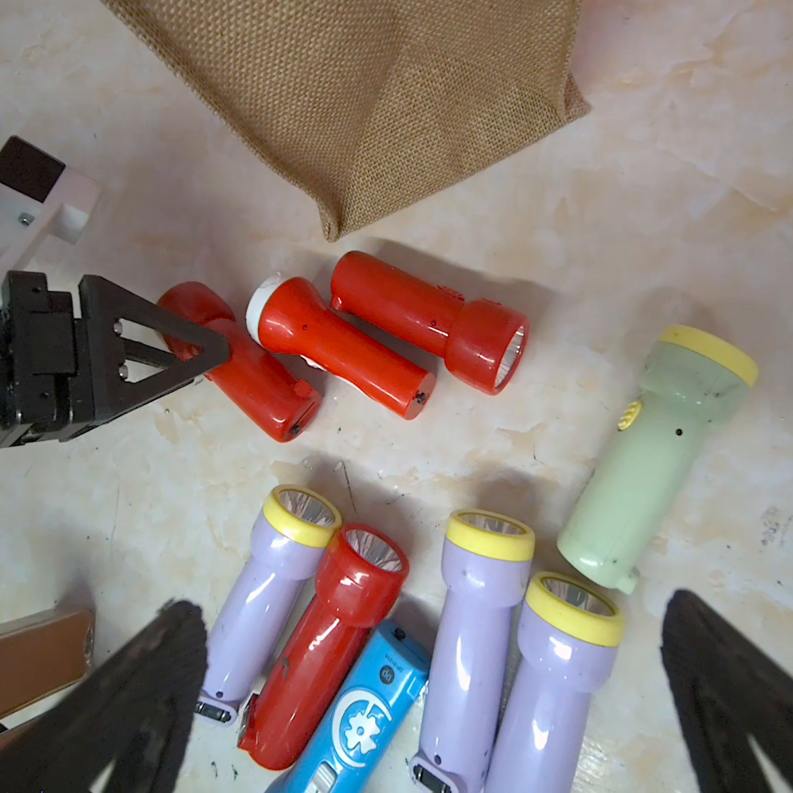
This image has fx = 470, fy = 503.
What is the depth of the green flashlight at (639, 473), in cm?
21.2
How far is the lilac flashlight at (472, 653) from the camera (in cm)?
22.8
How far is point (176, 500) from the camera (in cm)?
33.1
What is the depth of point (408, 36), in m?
0.23
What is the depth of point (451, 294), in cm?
27.0
